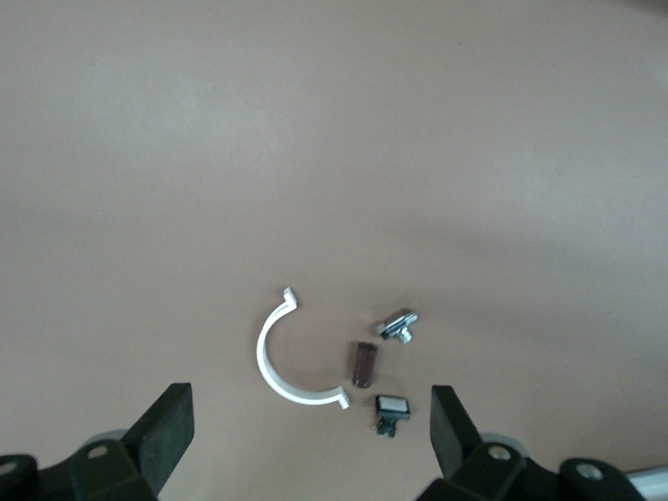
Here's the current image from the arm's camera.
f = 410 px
Which lies at the greater depth: the spot at pixel (252,427) or the spot at pixel (534,468)?
Answer:
the spot at pixel (252,427)
Tell me how far into the scene the spot at pixel (213,389) sits, measured from the camera.
Answer:
That's 61.9 centimeters.
Give me the depth of the spot at pixel (150,262).
Answer:
Approximately 57.8 centimeters.
Checking: how far is the spot at pixel (31,364) from my camera right now?
Answer:
60.8 centimeters or so.
